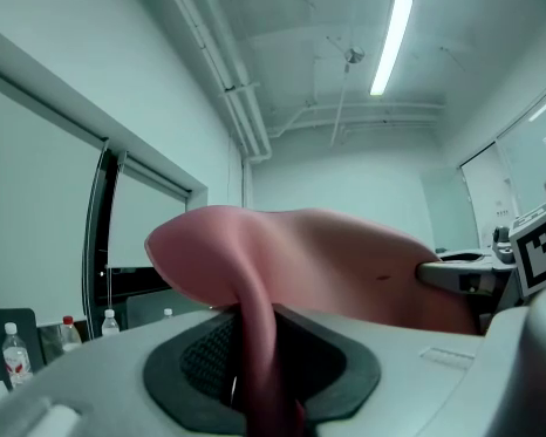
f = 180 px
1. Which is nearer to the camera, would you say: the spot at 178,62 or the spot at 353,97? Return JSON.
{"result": "spot at 178,62"}
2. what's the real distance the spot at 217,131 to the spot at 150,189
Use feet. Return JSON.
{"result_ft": 3.7}
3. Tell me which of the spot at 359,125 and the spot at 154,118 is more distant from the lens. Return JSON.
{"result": "spot at 359,125"}
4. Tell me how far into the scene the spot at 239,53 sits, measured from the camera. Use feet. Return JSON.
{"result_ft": 3.9}
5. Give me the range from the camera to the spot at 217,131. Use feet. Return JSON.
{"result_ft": 5.9}
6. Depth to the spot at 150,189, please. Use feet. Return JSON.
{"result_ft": 3.4}
